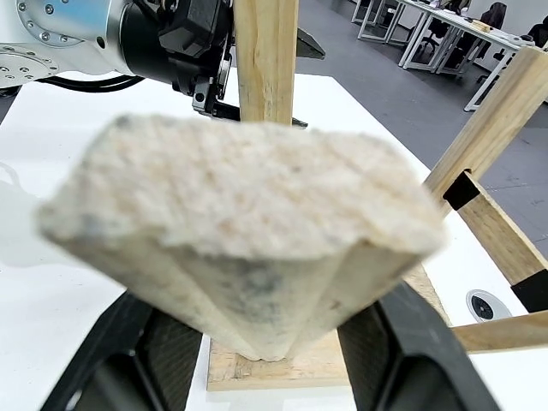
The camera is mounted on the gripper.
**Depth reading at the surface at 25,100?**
Approx. 0.405 m.

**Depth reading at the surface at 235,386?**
Approx. 0.205 m.

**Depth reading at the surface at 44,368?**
Approx. 0.192 m.

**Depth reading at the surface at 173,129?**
Approx. 0.039 m.

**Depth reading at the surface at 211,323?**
Approx. 0.066 m.

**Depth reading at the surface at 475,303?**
Approx. 0.293 m.

